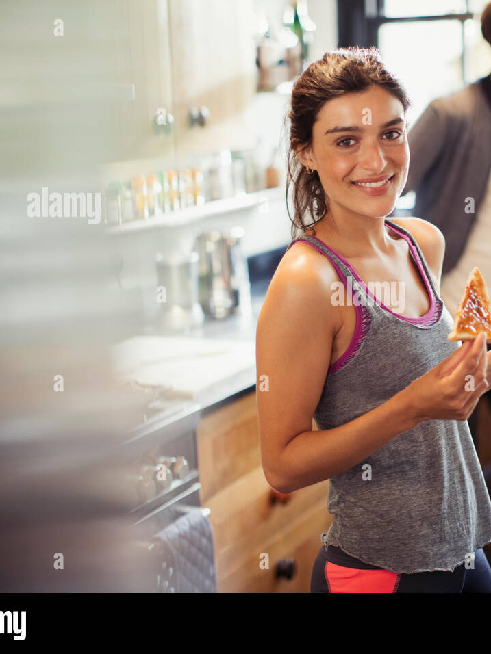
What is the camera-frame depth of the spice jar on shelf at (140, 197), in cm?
251.2
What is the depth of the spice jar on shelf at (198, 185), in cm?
277.0
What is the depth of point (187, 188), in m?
2.734
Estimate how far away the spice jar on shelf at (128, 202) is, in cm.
245.9
